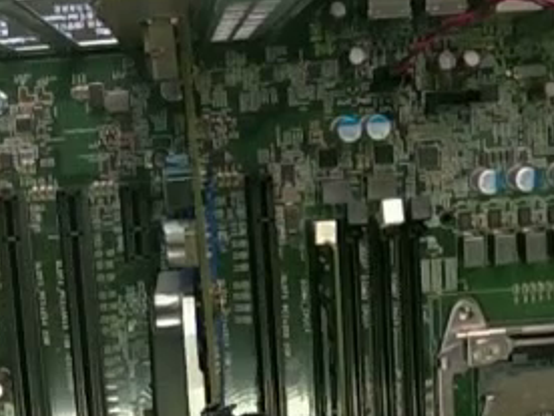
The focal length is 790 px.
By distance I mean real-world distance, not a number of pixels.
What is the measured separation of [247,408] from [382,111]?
0.110 metres

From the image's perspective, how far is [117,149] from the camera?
0.845ft

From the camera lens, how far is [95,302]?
26.1cm

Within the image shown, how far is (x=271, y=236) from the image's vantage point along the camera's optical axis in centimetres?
26.3

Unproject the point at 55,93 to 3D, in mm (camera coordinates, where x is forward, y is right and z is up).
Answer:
(253, -73, 38)

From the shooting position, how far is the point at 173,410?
0.194m

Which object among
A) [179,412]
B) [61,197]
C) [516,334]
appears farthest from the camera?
[516,334]

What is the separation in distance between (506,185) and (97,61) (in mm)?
142

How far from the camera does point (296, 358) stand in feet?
0.887

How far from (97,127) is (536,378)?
0.172 metres

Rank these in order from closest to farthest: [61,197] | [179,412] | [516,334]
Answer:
[179,412]
[61,197]
[516,334]

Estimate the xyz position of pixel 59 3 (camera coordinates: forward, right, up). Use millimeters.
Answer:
(160, -45, 43)

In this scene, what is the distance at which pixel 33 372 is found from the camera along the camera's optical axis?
26.0 centimetres

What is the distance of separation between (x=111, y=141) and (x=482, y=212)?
0.127 m

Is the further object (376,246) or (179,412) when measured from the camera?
(376,246)

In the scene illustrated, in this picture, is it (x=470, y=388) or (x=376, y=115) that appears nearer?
(x=376, y=115)

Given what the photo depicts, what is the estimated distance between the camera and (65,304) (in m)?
0.260

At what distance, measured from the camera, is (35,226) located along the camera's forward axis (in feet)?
0.841

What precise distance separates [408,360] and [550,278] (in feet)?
0.185

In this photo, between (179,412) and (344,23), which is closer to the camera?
(179,412)

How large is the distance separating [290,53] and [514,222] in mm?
95

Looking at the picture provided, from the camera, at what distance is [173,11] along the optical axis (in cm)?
17.1

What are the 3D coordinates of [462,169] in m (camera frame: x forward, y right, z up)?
(0.272, 0.061, 0.013)
